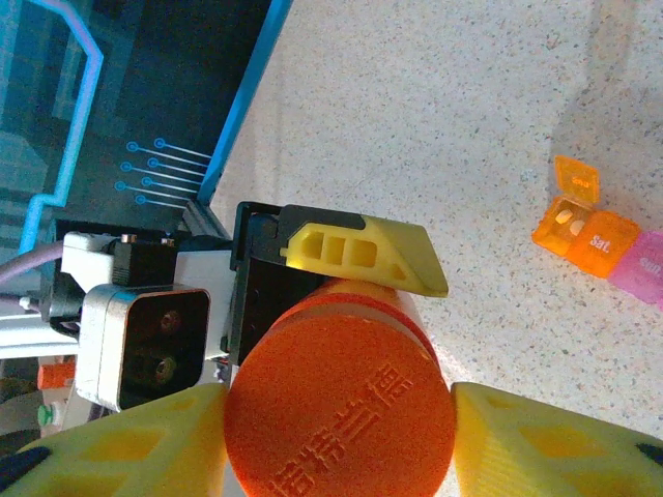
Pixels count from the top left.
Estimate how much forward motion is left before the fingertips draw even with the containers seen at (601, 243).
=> Around 17 centimeters.
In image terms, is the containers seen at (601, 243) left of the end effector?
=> Nope.
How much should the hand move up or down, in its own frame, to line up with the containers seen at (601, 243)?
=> Down 4 centimeters.
